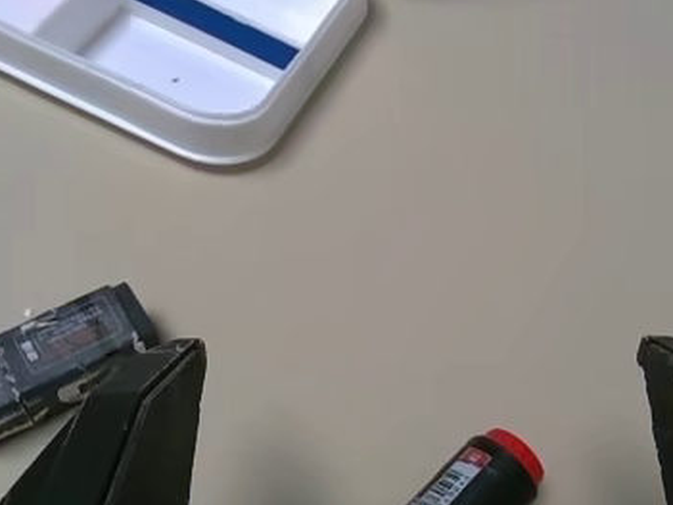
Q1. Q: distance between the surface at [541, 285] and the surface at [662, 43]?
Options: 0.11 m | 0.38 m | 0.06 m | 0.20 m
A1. 0.11 m

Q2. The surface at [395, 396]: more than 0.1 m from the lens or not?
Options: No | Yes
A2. Yes

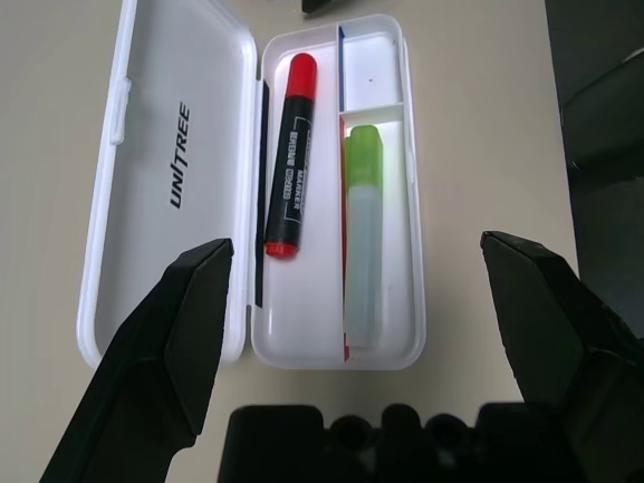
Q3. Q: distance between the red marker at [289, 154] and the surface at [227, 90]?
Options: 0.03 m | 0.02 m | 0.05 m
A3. 0.05 m

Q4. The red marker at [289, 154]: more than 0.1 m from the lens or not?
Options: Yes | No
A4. Yes

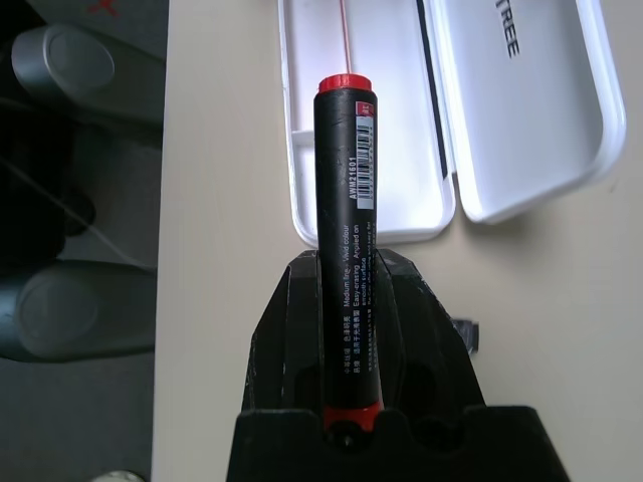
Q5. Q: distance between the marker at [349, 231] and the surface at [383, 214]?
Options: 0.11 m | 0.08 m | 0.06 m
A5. 0.11 m

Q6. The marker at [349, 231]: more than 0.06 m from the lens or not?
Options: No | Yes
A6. Yes

